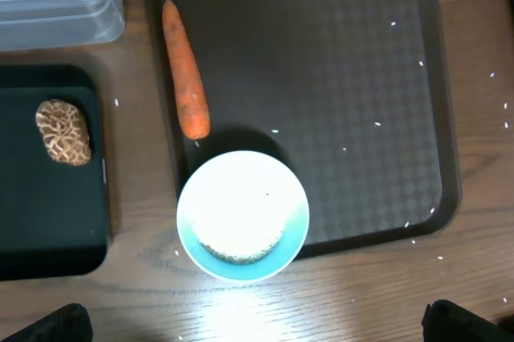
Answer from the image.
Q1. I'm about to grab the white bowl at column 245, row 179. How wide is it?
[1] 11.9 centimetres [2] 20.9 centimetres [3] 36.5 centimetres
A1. [1]

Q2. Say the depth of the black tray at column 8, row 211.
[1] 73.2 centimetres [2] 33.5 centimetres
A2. [2]

